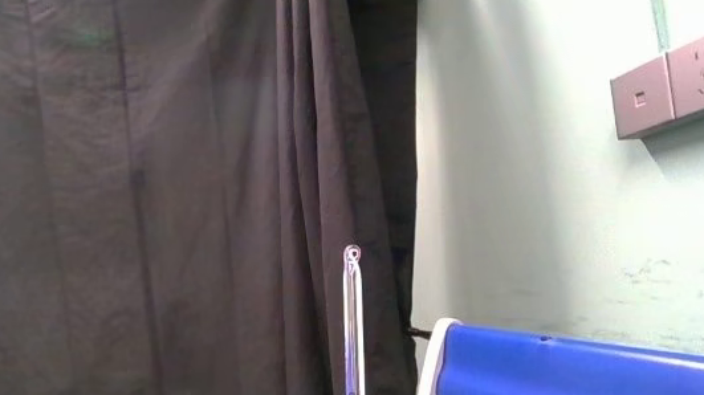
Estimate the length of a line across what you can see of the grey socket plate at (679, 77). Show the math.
Physical size ≈ 9.1 cm
Opposite edges: (668, 52), (694, 120)
Size in pixels = √((694 − 668)² + (120 − 52)²) = 73 px
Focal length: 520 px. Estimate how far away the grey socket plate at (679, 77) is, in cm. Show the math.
Depth = focal length × physical size / size in pixels = 520 × 9.1 / 73 = 64.8 cm
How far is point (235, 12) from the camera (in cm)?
118.8
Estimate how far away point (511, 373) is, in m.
0.406
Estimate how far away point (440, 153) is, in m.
1.245
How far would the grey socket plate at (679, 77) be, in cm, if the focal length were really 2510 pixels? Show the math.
Depth = focal length × physical size / size in pixels = 2510 × 9.1 / 73 = 312.9 cm
